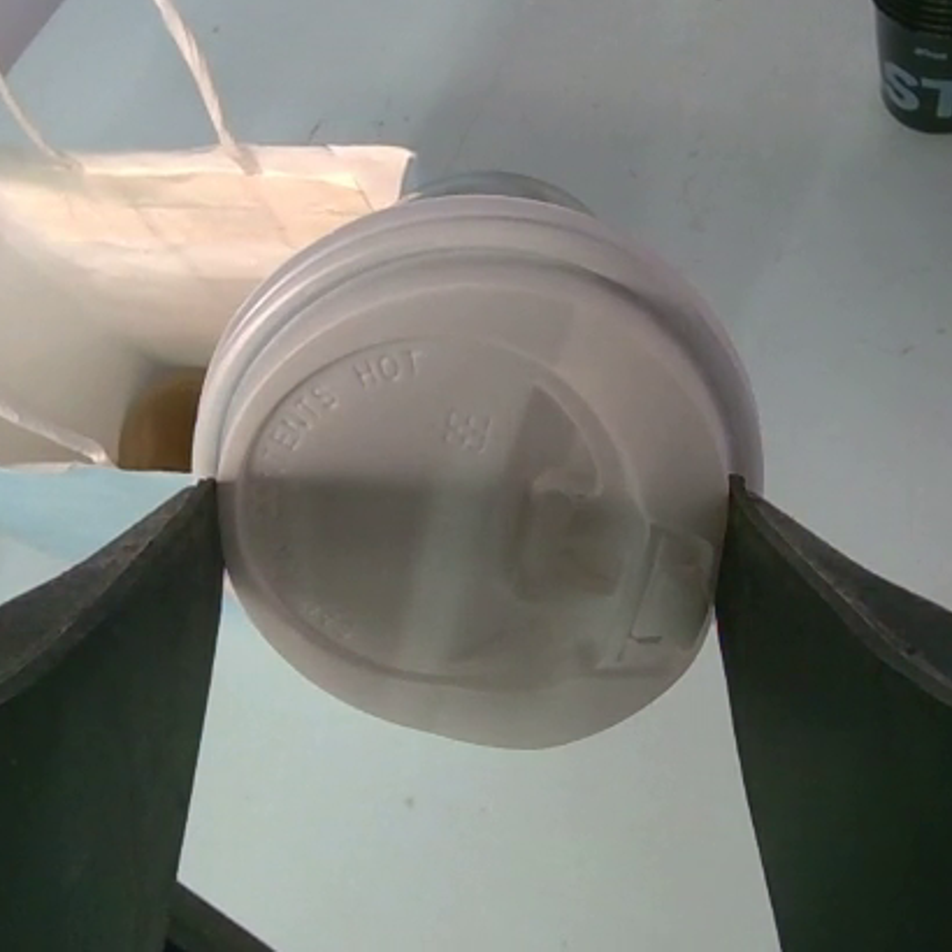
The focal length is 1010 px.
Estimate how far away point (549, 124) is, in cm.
64.3
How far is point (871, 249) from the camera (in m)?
0.542
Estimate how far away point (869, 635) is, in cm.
9.2
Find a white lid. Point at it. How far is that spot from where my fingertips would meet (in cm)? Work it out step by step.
Where the fingertips would meet: at (471, 509), depth: about 14.9 cm
White lid: at (477, 435), depth: about 13.9 cm
Forward = object depth - fingertip depth = 13.9 - 14.9 = -1.0 cm
Right of the fingertips: about 0.1 cm
Down from the fingertips: about -1.1 cm
Distance = sqrt(forward^2 + right^2 + down^2) = sqrt((-1.0)^2 + 0.1^2 + (-1.1)^2) = 1.5 cm
